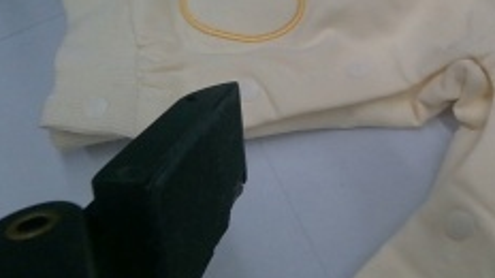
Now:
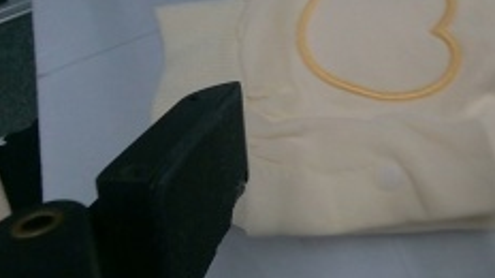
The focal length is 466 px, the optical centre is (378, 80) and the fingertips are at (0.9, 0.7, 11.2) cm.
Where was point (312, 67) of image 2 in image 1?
[192, 22]
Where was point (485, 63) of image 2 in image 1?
[323, 3]
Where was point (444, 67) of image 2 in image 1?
[294, 11]
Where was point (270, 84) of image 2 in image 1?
[156, 35]
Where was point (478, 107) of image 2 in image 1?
[321, 38]
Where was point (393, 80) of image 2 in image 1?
[256, 25]
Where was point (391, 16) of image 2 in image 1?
out of view
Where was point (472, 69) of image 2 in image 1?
[314, 9]
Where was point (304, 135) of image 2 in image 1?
[183, 69]
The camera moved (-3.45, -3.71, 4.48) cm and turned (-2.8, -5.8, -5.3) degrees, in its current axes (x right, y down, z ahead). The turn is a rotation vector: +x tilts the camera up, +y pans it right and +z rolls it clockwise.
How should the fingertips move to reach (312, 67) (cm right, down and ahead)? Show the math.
Match in image 1: (192, 22)
Lens distortion: small
Without the rotation = (192, 22) rotated by (2.8, 5.8, 5.3) degrees = (250, -13)
Shift in y = -13 − 67 = -80 px
Pixels from centre = -13 − 80 = -93 px
Depth = (focal length × move down − pixels from centre × move ahead) ÷ shift = (466 × (-3.71) − (-93) × 4.48) ÷ (-80) = (-1728.86 − (-416.64)) ÷ (-80) = -1312.22 ÷ (-80) = 16.4 cm
Right of the camera = (x − centre x) × depth ÷ focal length = (312 − 378) × 16.4 ÷ 466 = -2.3 cm
Down from the camera = (y − centre y) × depth ÷ focal length = (67 − 80) × 16.4 ÷ 466 = -0.5 cm
Offset = (right, down, depth) − fingertips = (-2.3, -0.5, 16.4) − (0.9, 0.7, 11.2) = (-3.2, -1.2, 5.2) cm
Is that point where the fingertips would close? no
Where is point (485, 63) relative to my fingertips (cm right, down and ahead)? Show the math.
Match in image 1: (323, 3)
Lens distortion: small
Without the rotation = (323, 3) rotated by (2.8, 5.8, 5.3) degrees = (378, -23)
Shift in x = 378 − 485 = -107 px
Pixels from centre = 378 − 378 = 0 px
Depth = (focal length × move right − pixels from centre × move ahead) ÷ shift = (466 × (-3.45) − 0 × 4.48) ÷ (-107) = (-1607.7 − 0) ÷ (-107) = -1607.7 ÷ (-107) = 15.0 cm
Right of the camera = (x − centre x) × depth ÷ focal length = (485 − 378) × 15.0 ÷ 466 = 3.4 cm
Down from the camera = (y − centre y) × depth ÷ focal length = (63 − 80) × 15.0 ÷ 466 = -0.5 cm
Offset = (right, down, depth) − fingertips = (3.4, -0.5, 15.0) − (0.9, 0.7, 11.2) = (2.5, -1.2, 3.8) cm
Is that point where the fingertips would close? no
